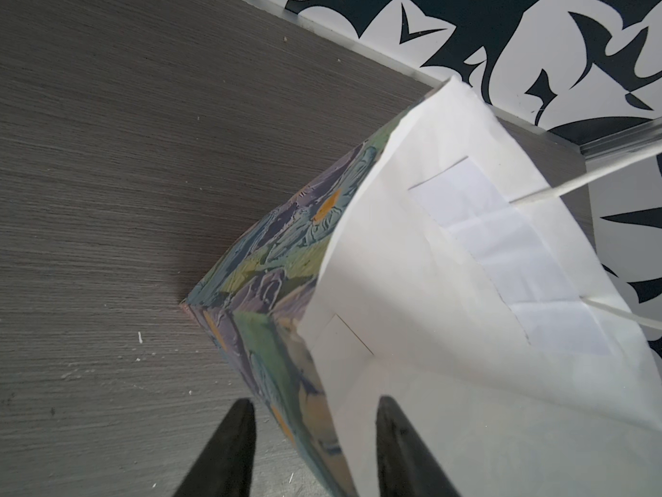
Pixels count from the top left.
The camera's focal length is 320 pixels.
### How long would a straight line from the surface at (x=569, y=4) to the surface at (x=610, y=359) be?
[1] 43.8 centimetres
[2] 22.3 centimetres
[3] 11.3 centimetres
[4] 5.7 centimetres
[1] 43.8 centimetres

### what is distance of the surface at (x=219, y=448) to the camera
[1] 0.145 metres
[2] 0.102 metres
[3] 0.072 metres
[3] 0.072 metres

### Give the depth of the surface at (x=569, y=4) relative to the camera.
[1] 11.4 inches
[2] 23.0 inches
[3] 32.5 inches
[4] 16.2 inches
[4] 16.2 inches

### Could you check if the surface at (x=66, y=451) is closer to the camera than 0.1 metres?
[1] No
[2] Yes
[1] No

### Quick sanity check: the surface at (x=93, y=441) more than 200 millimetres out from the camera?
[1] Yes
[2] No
[1] Yes

